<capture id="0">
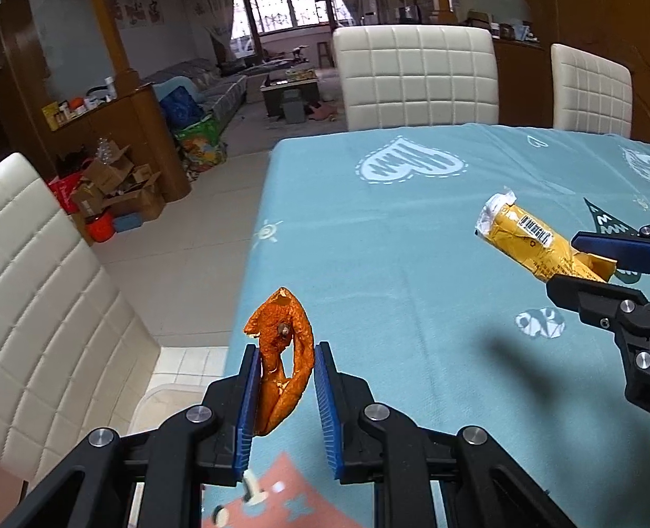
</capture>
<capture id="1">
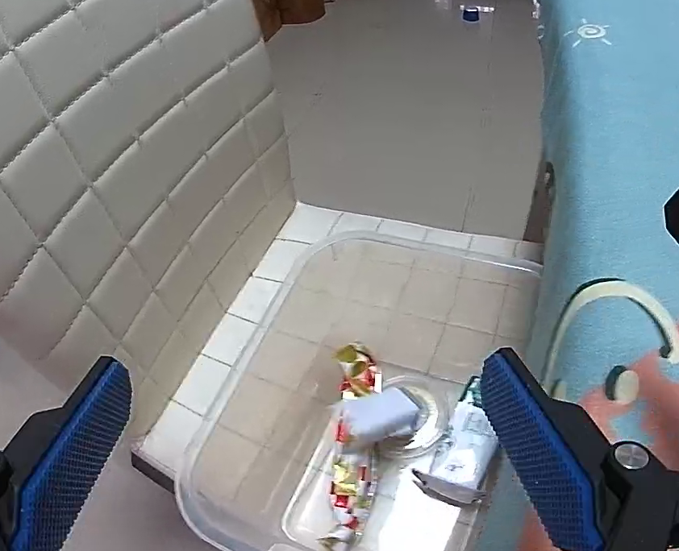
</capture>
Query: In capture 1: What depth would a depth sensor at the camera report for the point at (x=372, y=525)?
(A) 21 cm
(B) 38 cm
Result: B
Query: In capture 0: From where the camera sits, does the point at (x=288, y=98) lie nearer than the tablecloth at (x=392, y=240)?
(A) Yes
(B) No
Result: B
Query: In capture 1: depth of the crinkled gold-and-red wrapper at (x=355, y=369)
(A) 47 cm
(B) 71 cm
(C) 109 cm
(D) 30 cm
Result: A
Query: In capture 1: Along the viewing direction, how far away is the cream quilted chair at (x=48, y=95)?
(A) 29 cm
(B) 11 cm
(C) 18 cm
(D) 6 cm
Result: A
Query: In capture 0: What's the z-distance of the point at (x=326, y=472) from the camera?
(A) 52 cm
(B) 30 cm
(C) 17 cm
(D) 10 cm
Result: C
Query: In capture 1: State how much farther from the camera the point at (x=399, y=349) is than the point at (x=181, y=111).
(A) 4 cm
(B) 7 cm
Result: B
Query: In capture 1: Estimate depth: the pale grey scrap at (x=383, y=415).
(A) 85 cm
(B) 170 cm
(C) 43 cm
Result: C
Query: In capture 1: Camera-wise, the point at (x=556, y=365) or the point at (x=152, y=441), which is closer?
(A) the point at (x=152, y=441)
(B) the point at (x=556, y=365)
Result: B
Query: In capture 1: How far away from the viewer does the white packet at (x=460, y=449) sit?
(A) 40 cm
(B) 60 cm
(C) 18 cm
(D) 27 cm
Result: A
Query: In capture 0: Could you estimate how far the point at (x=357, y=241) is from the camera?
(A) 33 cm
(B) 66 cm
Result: A
